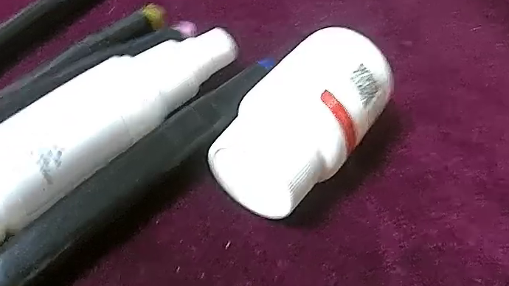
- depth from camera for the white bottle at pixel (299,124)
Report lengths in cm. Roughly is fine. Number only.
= 12
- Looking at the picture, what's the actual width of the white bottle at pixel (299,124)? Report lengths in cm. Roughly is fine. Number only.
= 3
